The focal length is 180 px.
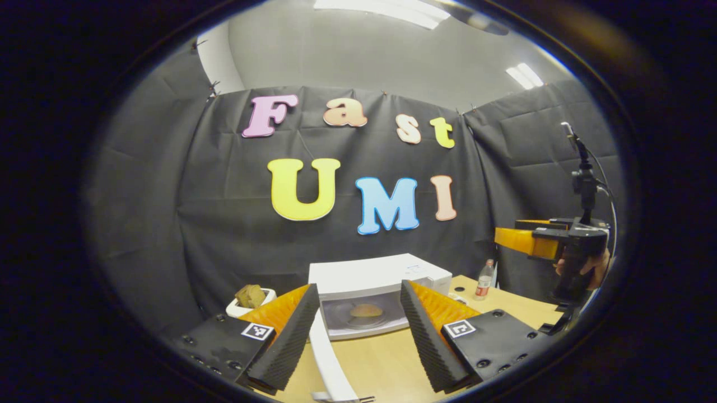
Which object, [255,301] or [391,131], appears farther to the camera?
[391,131]

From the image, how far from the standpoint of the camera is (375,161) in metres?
0.893

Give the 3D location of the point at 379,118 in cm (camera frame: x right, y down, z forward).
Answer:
(12.4, -57.1, 92.0)

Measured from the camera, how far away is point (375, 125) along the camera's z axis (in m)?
0.911

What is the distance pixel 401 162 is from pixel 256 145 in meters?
0.764

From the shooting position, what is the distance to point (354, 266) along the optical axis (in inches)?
23.83

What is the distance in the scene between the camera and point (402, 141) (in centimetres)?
95.8

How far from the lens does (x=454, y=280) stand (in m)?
0.812

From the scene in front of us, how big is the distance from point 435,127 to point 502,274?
120.8cm

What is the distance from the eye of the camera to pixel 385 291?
16.66 inches

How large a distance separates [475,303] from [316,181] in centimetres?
97.2

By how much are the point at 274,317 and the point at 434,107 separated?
1.459 meters

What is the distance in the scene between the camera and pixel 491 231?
1002 millimetres

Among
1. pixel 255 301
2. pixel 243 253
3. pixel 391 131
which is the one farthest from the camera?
pixel 391 131

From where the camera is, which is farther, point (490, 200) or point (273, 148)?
point (490, 200)

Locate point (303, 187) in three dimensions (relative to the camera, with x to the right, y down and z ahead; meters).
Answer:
(-0.250, -0.093, 0.784)

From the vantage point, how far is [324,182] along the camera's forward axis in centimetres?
81.4

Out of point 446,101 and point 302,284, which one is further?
point 446,101

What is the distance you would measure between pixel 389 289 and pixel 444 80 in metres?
1.882

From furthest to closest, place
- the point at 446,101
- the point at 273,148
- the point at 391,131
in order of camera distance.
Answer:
the point at 446,101 → the point at 391,131 → the point at 273,148

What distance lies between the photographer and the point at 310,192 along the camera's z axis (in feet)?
2.599

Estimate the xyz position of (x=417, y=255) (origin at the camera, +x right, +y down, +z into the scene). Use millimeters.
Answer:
(332, 315, 926)

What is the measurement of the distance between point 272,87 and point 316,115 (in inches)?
16.24
